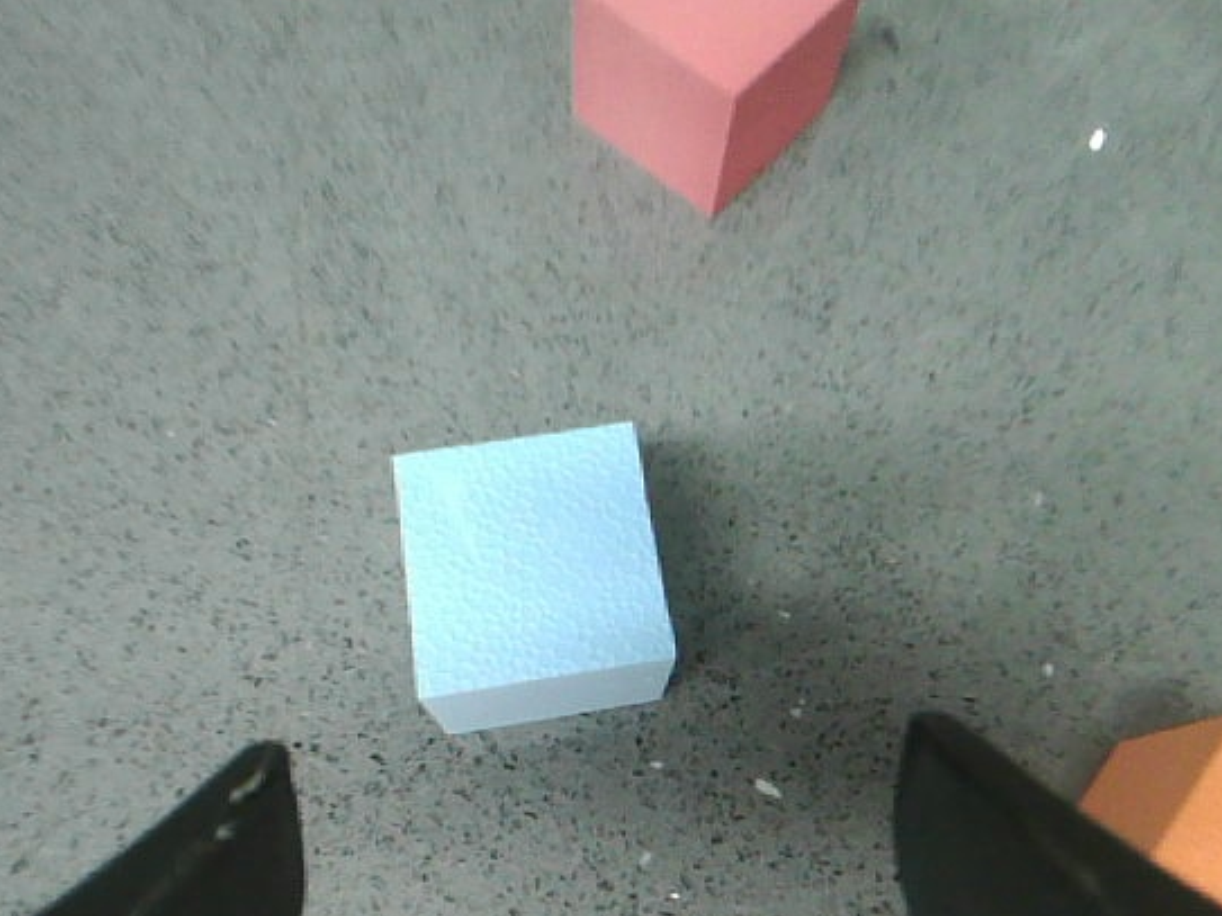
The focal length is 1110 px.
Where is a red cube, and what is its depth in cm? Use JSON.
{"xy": [707, 82], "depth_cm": 31.0}
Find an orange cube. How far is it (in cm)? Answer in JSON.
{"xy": [1205, 827], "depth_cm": 23.9}
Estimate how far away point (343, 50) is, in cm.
38.3
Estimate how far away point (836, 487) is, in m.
0.332
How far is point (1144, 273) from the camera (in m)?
0.357
